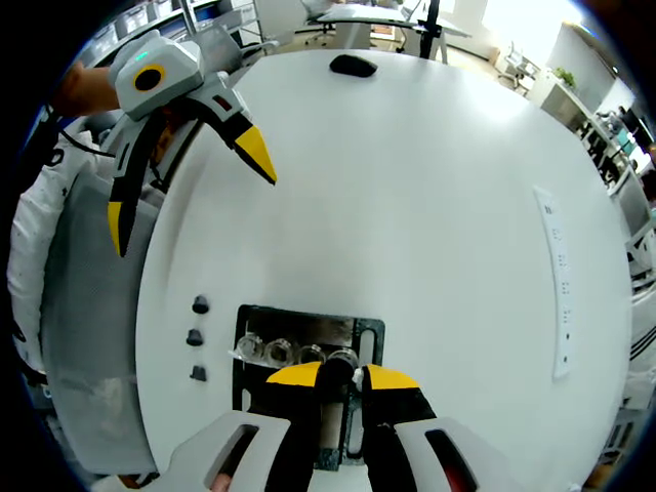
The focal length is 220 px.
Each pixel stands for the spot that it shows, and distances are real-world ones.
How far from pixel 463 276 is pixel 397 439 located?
0.191 meters

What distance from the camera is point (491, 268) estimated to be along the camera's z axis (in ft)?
0.650

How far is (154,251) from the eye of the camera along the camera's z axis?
8.40 inches

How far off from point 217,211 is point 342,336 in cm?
20.0

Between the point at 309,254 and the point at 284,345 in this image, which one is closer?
the point at 284,345

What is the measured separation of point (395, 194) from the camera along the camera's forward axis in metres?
0.223

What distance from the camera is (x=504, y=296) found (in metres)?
0.188

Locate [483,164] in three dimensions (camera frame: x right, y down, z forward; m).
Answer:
(0.208, -0.139, 0.239)

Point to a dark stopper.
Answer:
(329, 376)

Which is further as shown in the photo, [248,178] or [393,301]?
[248,178]

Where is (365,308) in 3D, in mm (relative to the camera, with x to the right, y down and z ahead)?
(24, 42, 191)

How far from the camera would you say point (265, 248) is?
208 millimetres

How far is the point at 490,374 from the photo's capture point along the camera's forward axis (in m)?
0.166

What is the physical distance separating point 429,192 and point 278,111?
0.259m

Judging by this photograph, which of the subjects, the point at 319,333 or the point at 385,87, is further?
the point at 385,87

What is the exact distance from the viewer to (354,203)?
22.1cm

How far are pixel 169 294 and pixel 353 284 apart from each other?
0.696ft

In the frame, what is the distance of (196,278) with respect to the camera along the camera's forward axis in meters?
0.201
